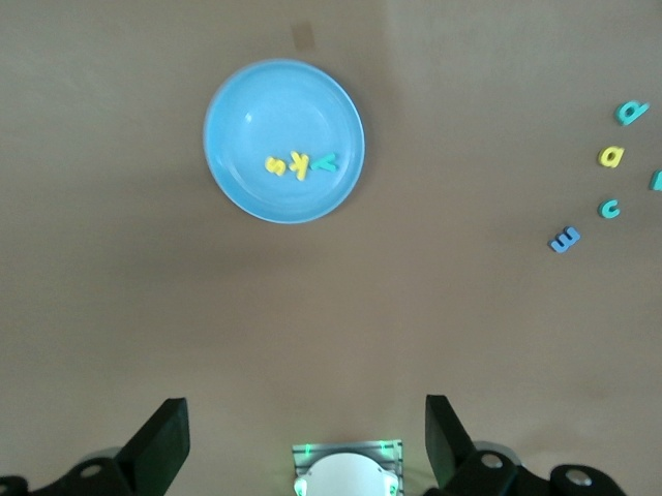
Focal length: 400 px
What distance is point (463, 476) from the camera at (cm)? 9.9
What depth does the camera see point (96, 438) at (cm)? 70.8
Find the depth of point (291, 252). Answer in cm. 57.6
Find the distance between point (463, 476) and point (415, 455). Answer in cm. 69.0
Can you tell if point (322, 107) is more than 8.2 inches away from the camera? Yep.
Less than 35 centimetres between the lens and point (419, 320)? Nope.
